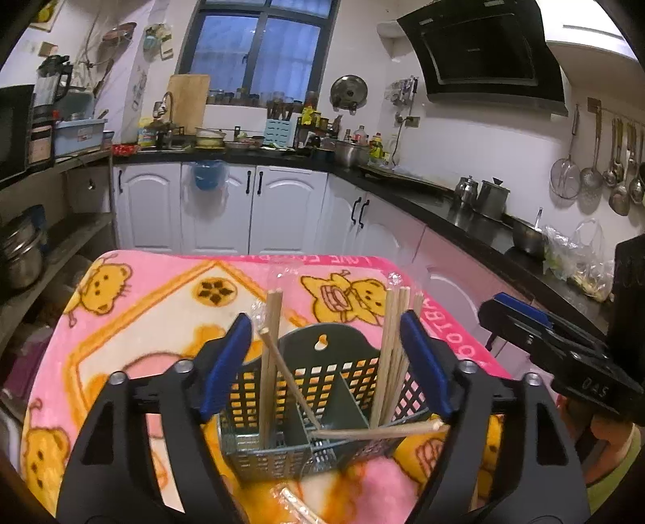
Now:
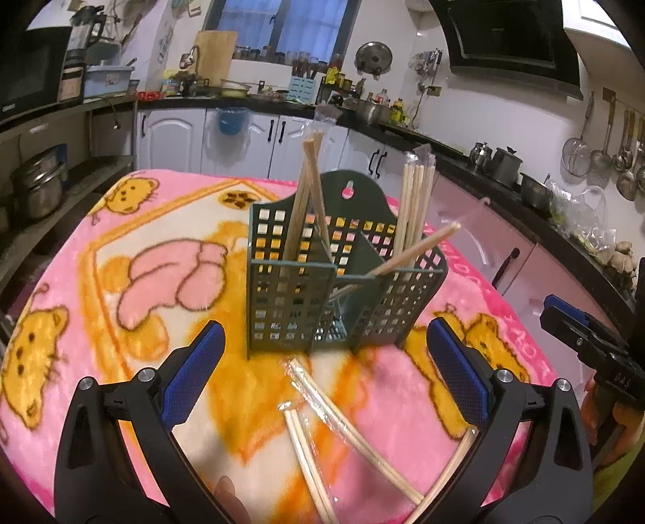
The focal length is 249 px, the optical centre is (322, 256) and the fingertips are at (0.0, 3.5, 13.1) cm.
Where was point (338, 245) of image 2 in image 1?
[316, 388]
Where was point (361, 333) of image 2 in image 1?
[347, 462]
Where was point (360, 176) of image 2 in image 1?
[333, 326]
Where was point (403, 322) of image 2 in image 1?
[389, 442]
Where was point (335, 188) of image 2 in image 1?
[306, 345]
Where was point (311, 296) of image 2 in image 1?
[291, 459]
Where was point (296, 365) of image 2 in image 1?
[287, 493]
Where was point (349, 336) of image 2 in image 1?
[337, 463]
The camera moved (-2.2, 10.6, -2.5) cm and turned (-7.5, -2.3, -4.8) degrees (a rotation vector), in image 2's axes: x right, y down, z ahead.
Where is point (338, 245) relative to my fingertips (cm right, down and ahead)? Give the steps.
In image 1: (316, 388)
Lens distortion: too large to triangulate
Estimated depth ≈ 25.3 cm
Right of the camera = (x - centre x) × depth / focal length = (338 - 322) × 25.3 / 249 = 1.6 cm
Down from the camera = (y - centre y) × depth / focal length = (245 - 256) × 25.3 / 249 = -1.1 cm
Offset = (right, down, depth) - fingertips = (1.6, -1.1, 25.3) - (0.0, 3.5, 13.1) = (1.6, -4.6, 12.2) cm
Between the fingers? no
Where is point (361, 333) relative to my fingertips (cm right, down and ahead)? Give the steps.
In image 1: (347, 462)
Lens distortion: too large to triangulate
Estimated depth ≈ 23.2 cm
Right of the camera ≈ 3.9 cm
Down from the camera ≈ 7.6 cm
Offset = (right, down, depth) - fingertips = (3.9, 7.6, 23.2) - (0.0, 3.5, 13.1) = (3.9, 4.1, 10.1) cm
Between the fingers? no
